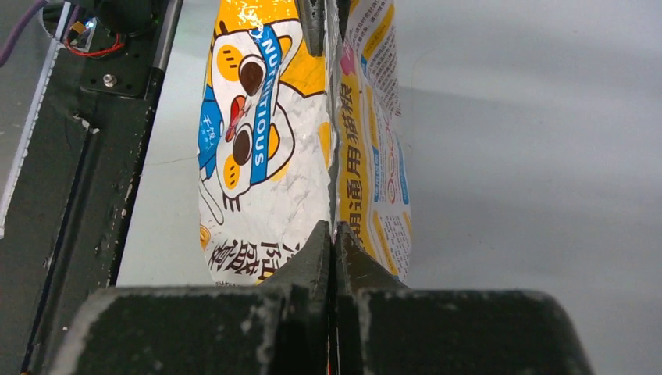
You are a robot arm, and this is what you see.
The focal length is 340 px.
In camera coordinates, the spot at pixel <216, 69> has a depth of 0.235 m.
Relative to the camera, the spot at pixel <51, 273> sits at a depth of 0.352 m.
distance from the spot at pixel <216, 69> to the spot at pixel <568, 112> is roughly 0.449 m
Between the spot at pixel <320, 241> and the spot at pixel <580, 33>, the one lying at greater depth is the spot at pixel <580, 33>.
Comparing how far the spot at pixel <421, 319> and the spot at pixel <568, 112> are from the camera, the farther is the spot at pixel <568, 112>.
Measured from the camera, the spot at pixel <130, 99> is 0.391 m away.
